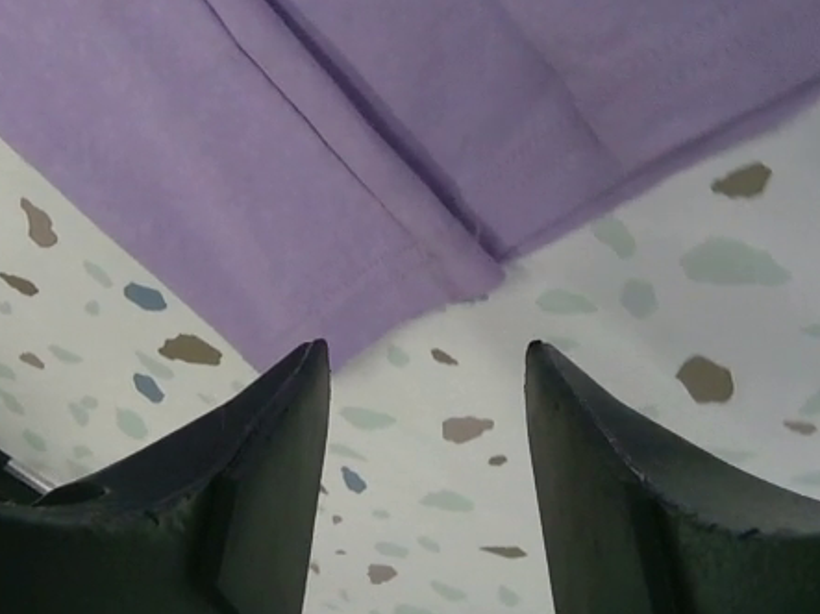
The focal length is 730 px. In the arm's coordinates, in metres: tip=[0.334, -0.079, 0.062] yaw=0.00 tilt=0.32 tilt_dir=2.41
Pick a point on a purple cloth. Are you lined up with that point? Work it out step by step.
Purple cloth: at (332, 60)
Spot straight below the gripper: (474, 216)
Offset right in the picture: about -0.036 m
Offset up in the picture: about 0.039 m
Picture right, in the arm's axes = (cos(yaw), sin(yaw)) = (cos(0.00), sin(0.00)) = (1.000, 0.000)
Picture up, in the arm's axes = (-sin(yaw), cos(yaw)) = (0.000, 1.000)
Move = offset right * picture right + offset up * picture up = -0.036 * (1.000, 0.000) + 0.039 * (0.000, 1.000) = (-0.036, 0.039) m
Target = tip + move = (0.334, -0.079) + (-0.036, 0.039) = (0.298, -0.040) m
Length of the move = sqrt((-0.036)^2 + 0.039^2) = 0.053 m
Lined up (within 0.02 m)? 0.053 >= 0.02, so no
